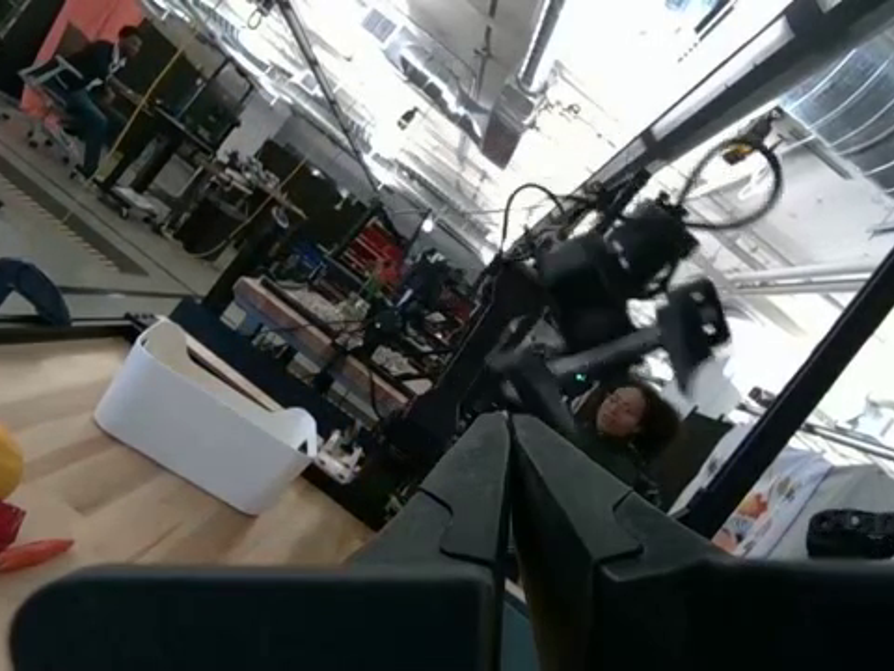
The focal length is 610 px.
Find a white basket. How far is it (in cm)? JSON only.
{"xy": [170, 410], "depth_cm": 53.1}
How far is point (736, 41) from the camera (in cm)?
207.3
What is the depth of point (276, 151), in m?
4.945
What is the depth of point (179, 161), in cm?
478.1
